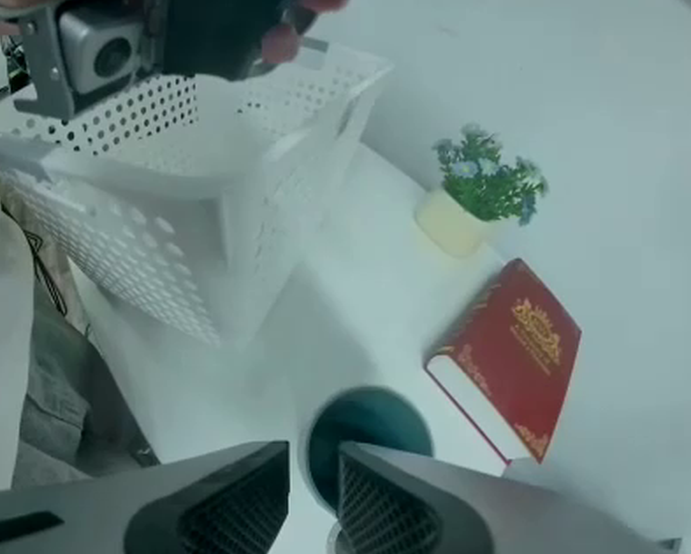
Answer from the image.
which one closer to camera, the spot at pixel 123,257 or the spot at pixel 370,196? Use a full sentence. Looking at the spot at pixel 123,257 and the spot at pixel 370,196, the camera sits closer to the spot at pixel 123,257.
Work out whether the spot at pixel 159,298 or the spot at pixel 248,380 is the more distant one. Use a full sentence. Of the spot at pixel 159,298 and the spot at pixel 248,380, the one with the larger depth is the spot at pixel 248,380.
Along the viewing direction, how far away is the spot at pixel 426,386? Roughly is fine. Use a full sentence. The spot at pixel 426,386 lies at roughly 11 inches from the camera.
